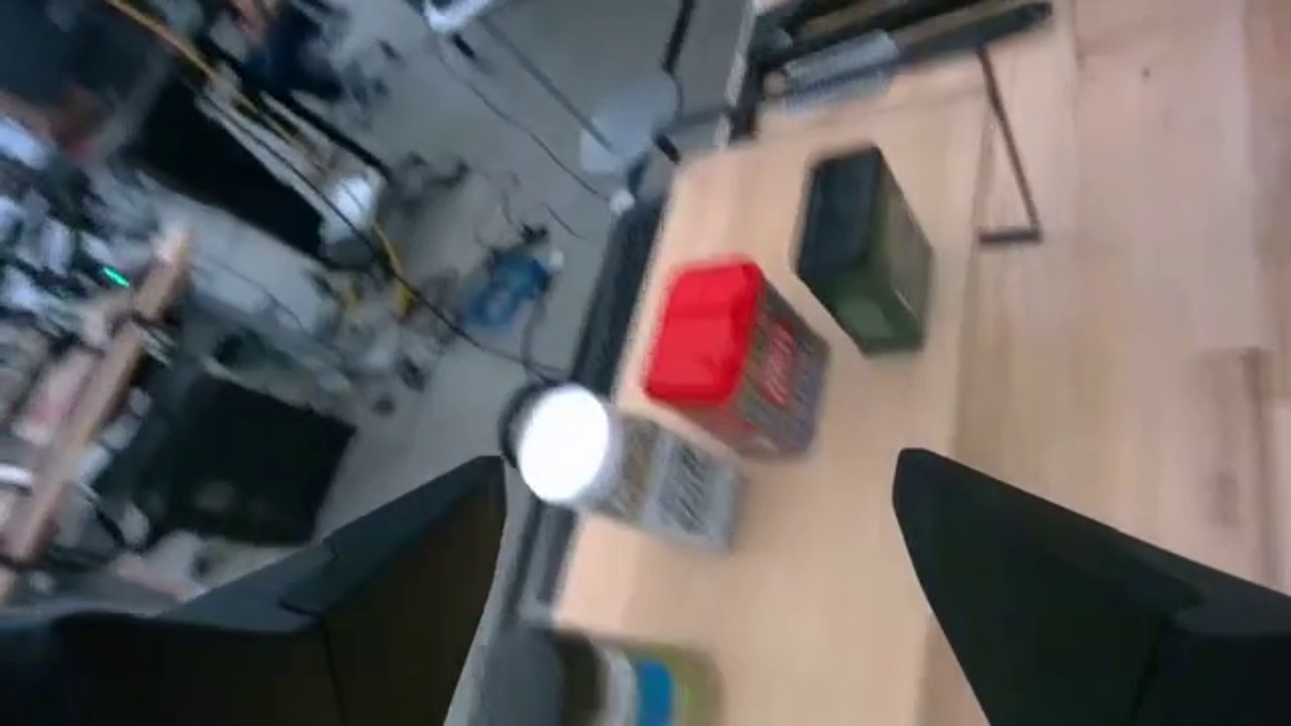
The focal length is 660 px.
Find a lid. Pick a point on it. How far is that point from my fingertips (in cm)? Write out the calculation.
Where the fingertips would meet: pixel (711, 484), depth ≈ 11.0 cm
Lid: pixel (571, 434), depth ≈ 25.9 cm
Ahead = object depth - fingertip depth = 25.9 - 11.0 = 14.9 cm
Right of the fingertips ≈ -4.1 cm
Down from the fingertips ≈ 0.6 cm
Total distance = √(ahead² + right² + down²) = √(14.9² + (-4.1)² + 0.6²) = 15.5 cm
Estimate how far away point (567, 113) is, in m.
2.436
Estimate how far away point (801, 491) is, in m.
0.308
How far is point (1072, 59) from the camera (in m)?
0.481
